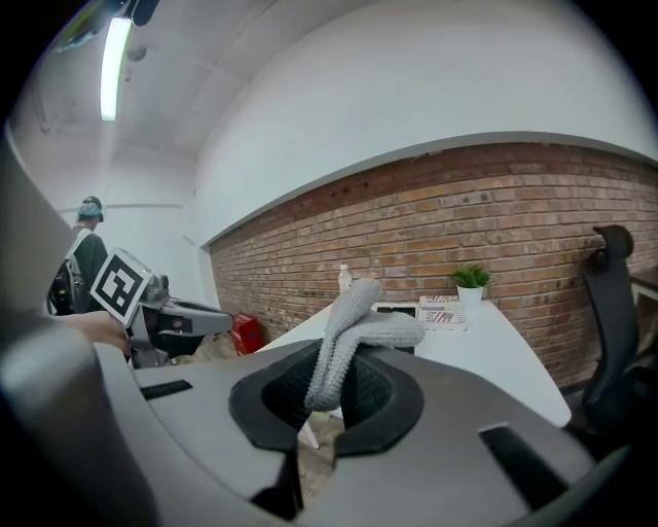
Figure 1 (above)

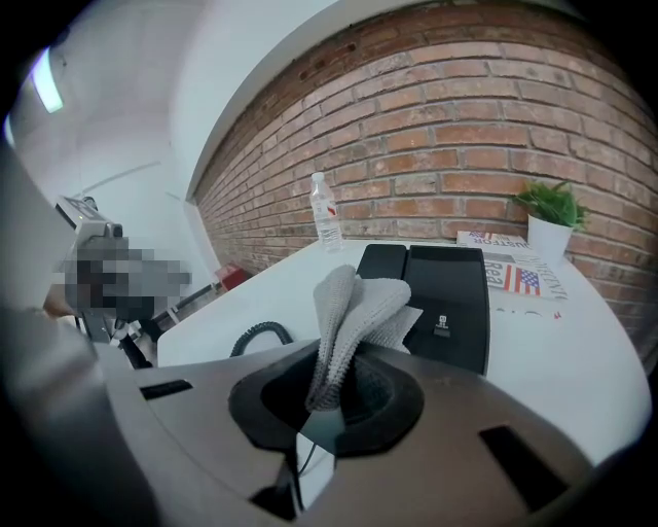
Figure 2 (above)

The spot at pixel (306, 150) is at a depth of 0.49 metres.
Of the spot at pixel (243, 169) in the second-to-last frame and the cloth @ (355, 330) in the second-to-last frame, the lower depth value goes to the cloth @ (355, 330) in the second-to-last frame.
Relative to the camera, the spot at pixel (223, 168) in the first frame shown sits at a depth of 1.33 metres.
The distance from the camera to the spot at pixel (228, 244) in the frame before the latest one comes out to 1.68 metres.
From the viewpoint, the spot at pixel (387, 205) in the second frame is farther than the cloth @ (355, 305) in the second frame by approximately 0.32 metres.
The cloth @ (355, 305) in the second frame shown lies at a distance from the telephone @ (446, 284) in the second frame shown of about 0.08 metres.
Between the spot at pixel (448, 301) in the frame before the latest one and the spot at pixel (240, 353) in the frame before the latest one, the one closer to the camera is the spot at pixel (448, 301) in the frame before the latest one.
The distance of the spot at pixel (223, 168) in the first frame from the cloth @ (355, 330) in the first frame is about 2.01 metres.
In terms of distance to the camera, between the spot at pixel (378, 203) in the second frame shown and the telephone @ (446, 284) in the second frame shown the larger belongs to the spot at pixel (378, 203) in the second frame shown.
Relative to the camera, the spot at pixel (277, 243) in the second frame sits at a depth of 0.86 metres.
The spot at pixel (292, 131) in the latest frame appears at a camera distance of 0.48 metres.
